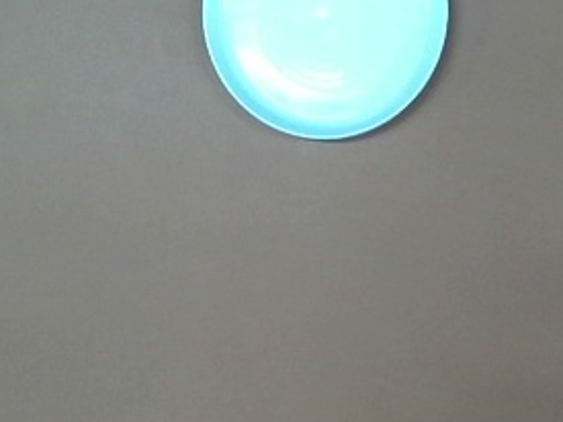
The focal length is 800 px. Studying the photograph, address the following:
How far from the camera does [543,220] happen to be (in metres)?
0.606

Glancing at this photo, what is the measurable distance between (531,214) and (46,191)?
0.393 metres

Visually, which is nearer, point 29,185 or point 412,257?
point 412,257

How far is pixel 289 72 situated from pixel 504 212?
199 mm

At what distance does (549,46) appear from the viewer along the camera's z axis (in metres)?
0.599

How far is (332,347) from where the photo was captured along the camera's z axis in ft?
2.112

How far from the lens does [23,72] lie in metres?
0.676

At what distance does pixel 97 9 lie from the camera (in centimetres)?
66.1

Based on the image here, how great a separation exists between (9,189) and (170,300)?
0.525 feet

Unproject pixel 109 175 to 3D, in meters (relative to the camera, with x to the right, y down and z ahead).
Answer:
(-0.137, -0.027, 0.668)

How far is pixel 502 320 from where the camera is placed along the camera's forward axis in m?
0.617

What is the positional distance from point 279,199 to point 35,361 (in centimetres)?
25.1

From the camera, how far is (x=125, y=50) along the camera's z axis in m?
0.659

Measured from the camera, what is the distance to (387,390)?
2.091 ft

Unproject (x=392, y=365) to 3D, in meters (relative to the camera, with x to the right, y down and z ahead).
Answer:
(0.090, 0.126, 0.635)

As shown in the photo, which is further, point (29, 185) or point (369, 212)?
point (29, 185)

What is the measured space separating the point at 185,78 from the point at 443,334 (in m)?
0.289

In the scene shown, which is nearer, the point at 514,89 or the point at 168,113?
the point at 514,89

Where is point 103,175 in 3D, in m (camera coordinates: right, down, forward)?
(-0.142, -0.027, 0.669)

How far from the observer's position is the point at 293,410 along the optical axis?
65.3 cm

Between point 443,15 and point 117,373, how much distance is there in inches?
15.41
